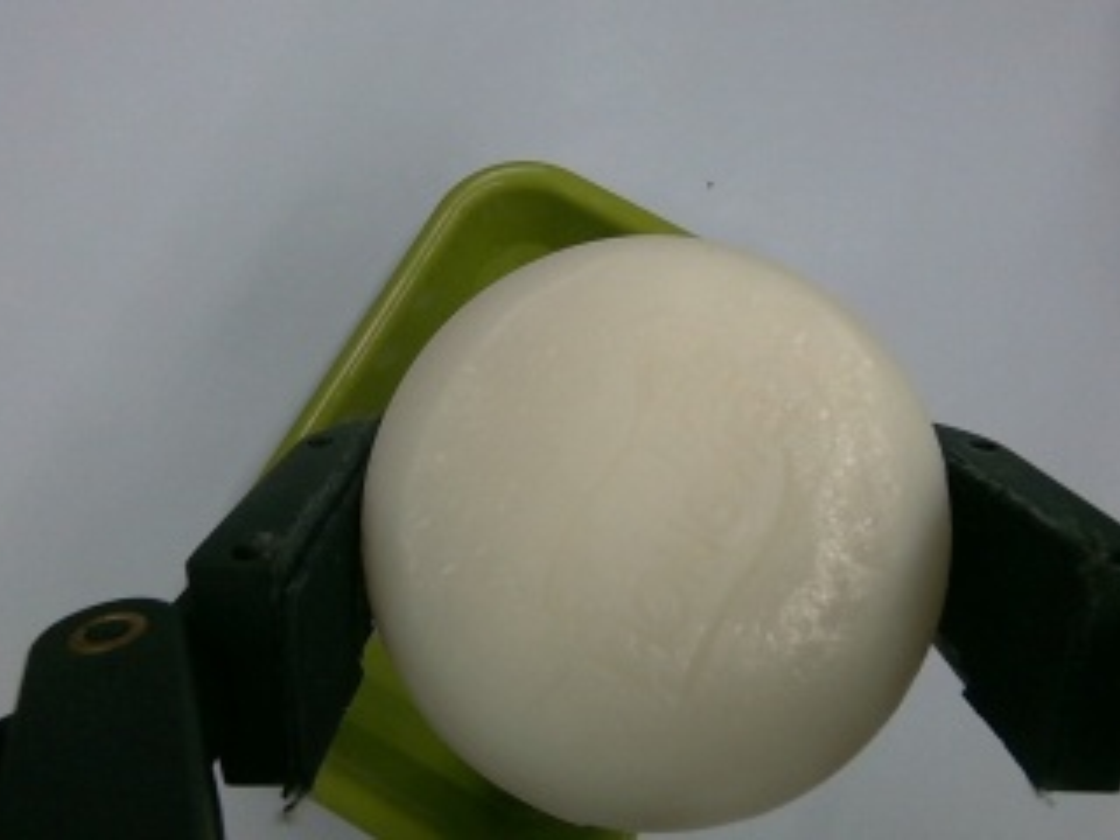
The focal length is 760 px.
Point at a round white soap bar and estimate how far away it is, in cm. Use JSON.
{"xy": [659, 509], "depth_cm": 7.5}
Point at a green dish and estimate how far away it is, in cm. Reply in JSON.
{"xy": [526, 208], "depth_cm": 17.2}
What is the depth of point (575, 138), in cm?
21.0
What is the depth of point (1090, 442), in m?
0.191
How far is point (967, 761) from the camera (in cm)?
17.3
